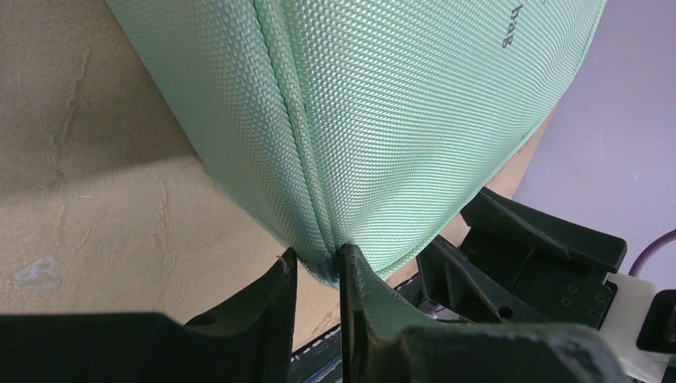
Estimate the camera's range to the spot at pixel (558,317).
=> Roughly 0.212 m.
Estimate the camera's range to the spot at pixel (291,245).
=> Roughly 0.138 m.
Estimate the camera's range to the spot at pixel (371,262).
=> Roughly 0.163 m.
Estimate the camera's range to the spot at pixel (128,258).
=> Roughly 0.169 m.
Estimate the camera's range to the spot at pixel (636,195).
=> Roughly 0.632 m.
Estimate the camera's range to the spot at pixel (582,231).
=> Roughly 0.223 m.
